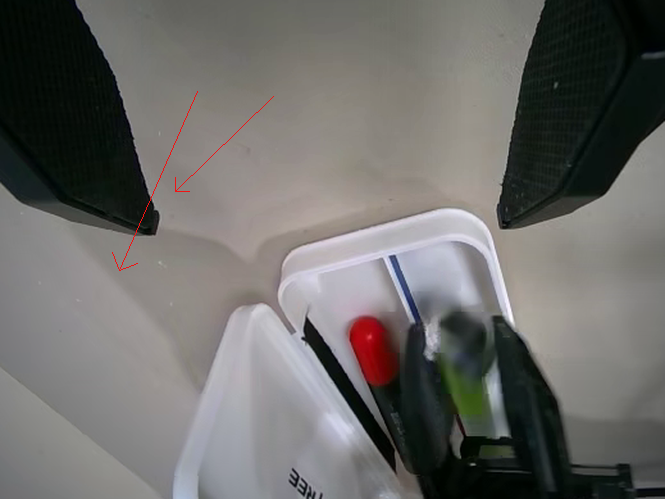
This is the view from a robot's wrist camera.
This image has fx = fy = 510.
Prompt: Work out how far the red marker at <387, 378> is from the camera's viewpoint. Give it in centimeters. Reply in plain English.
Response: Looks like 23.5 cm.

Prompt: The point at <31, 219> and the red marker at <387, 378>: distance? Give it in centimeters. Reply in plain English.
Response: It comes to 16.3 cm.

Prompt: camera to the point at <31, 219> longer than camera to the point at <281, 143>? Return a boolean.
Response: true

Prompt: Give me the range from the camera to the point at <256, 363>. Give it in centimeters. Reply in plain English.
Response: I'd estimate 20.5 cm.

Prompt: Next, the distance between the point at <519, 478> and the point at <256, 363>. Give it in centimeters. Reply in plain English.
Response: Straight line: 11.6 cm.

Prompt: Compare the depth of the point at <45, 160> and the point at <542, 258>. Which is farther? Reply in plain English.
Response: I'd go with the point at <542, 258>.

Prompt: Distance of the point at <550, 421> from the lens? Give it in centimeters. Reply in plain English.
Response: 17.4 cm.

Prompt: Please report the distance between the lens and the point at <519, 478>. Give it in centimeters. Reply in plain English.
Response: Roughly 19.8 cm from the viewpoint.

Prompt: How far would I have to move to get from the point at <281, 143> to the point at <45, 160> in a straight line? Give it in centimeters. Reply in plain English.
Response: That's roughly 10.7 cm.

